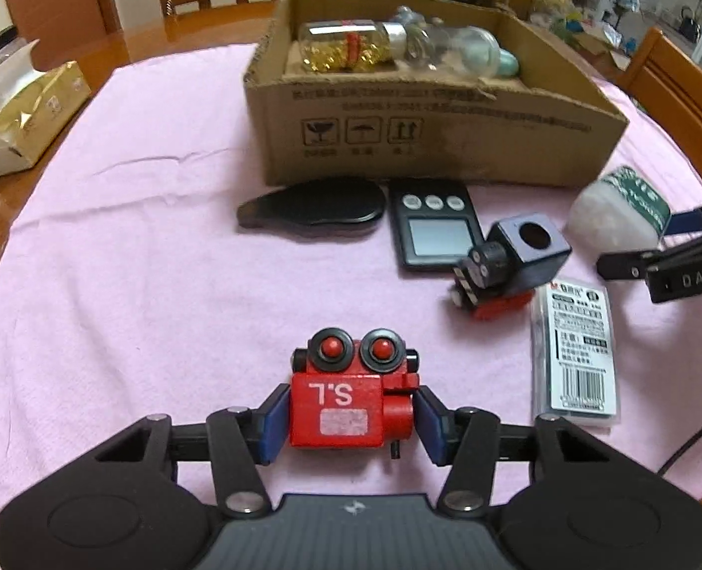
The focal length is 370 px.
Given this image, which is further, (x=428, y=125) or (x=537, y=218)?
(x=428, y=125)

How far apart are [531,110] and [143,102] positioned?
343 mm

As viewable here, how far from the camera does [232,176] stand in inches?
9.19

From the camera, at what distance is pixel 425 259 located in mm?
196

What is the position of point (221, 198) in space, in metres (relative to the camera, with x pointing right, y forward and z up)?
(-0.082, 0.223, 0.056)

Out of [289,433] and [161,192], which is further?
[161,192]

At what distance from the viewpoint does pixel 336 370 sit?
13.3cm

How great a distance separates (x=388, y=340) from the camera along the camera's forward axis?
0.456 feet

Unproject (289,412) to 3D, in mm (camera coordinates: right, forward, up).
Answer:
(-22, 126, -46)

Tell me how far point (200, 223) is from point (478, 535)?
21.4cm

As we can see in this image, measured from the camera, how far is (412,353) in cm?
14.7

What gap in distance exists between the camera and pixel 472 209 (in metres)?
0.217

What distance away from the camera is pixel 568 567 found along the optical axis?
0.036m

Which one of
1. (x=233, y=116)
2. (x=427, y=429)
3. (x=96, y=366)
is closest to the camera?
(x=427, y=429)

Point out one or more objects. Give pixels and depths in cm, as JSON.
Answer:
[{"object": "cardboard box", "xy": [428, 135], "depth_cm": 20.1}, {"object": "pink cloth", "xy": [134, 269], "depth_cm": 19.3}]

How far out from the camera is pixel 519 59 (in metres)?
0.312

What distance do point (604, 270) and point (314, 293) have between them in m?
0.184

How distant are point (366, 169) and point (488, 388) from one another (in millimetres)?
145
